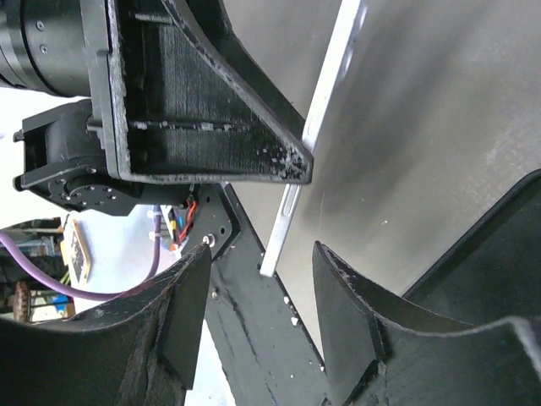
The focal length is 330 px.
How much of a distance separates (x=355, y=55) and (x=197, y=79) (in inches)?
5.37

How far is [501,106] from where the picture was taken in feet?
0.528

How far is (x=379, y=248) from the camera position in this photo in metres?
0.207

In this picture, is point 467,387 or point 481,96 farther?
point 481,96

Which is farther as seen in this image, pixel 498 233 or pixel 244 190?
pixel 244 190

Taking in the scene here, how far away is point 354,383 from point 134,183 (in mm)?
264

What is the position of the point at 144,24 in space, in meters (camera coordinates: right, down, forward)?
(-0.047, -0.068, 0.123)

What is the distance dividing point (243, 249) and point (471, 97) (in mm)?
209

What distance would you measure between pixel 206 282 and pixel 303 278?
12.9cm

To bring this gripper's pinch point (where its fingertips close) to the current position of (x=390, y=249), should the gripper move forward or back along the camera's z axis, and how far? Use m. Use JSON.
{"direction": "forward", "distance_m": 0.053}

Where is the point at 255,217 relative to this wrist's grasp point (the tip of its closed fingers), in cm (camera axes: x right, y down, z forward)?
(-0.9, -0.9, 14.6)

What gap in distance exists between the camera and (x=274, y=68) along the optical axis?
0.282 metres

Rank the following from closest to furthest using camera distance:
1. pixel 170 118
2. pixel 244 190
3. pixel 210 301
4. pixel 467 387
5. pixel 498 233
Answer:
pixel 467 387, pixel 170 118, pixel 498 233, pixel 244 190, pixel 210 301

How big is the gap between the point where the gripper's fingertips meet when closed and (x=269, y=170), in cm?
3.6

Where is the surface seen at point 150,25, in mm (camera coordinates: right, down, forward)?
(-45, -68, 123)

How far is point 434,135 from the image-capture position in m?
0.184

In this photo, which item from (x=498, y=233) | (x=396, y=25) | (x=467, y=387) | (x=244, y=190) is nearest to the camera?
(x=467, y=387)

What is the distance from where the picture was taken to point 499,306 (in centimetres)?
15.8

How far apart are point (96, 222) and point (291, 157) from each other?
58.7cm

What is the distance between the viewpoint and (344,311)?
0.286ft

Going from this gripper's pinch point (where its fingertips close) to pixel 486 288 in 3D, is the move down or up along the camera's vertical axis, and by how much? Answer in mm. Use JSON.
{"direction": "down", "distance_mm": 21}

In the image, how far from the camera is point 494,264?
0.160m

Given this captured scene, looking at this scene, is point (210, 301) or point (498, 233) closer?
point (498, 233)

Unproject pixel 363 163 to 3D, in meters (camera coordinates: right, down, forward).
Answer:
(0.061, -0.028, 0.217)

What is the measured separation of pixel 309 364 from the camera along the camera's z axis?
0.800 feet

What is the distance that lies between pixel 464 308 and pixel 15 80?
0.252 metres

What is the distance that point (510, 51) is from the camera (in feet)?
0.520
